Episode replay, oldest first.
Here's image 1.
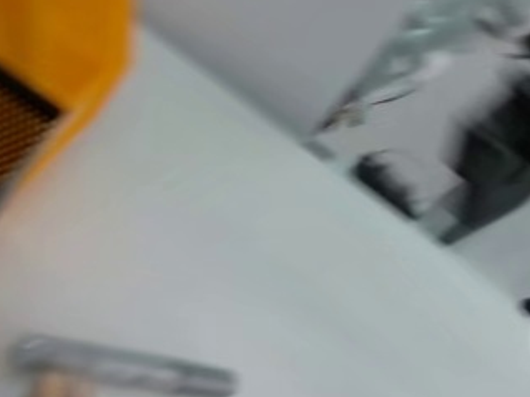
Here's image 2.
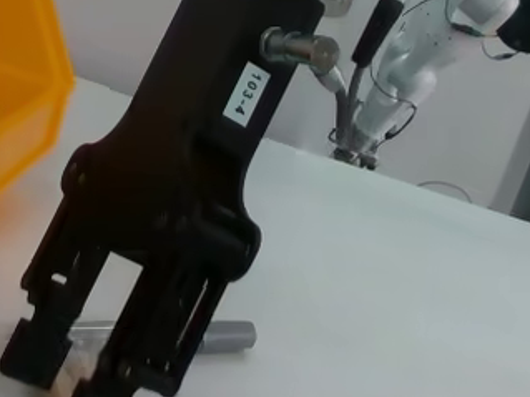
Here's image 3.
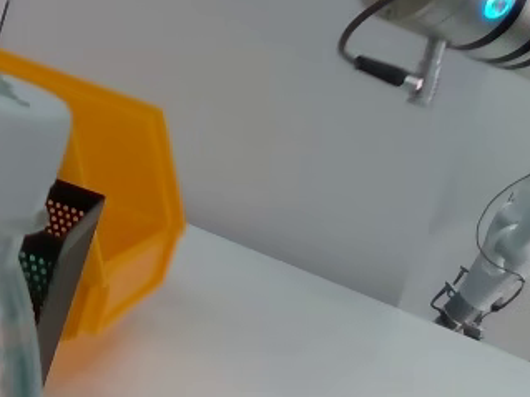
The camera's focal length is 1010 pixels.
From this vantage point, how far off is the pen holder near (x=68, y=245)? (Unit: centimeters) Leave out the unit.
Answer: 33.4
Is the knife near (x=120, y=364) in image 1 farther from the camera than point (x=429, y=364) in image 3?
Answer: No
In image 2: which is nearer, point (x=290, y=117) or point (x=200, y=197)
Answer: point (x=200, y=197)
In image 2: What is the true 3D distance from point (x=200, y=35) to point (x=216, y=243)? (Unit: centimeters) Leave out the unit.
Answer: 7.4
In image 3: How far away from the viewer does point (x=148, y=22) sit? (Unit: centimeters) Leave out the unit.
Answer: 84.1
